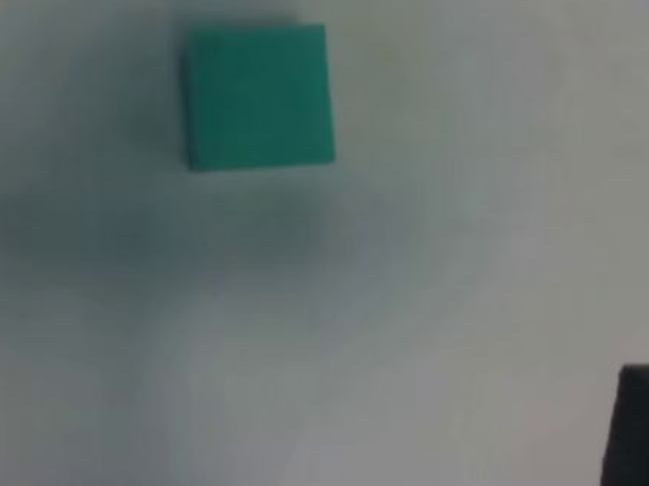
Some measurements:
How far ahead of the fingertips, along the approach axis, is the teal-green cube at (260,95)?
140mm
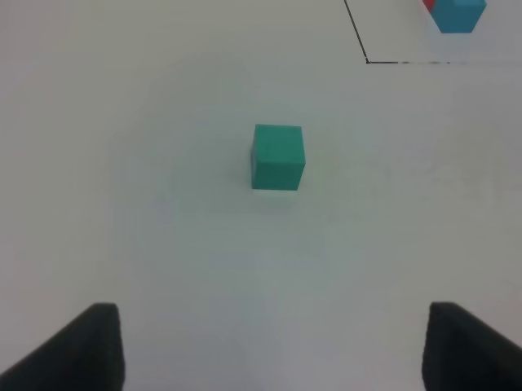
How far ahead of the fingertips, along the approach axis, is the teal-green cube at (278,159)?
274mm
